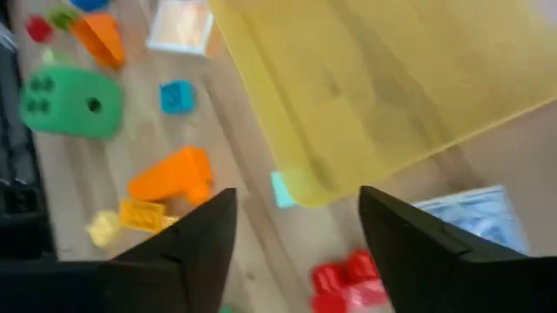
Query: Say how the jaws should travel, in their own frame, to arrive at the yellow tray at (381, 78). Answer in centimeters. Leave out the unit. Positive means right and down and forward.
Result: [8.6, -3.1, 17.7]
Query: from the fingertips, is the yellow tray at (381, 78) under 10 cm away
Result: nope
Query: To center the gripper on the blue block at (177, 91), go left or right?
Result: left
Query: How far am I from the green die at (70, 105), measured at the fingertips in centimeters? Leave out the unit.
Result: 34.4
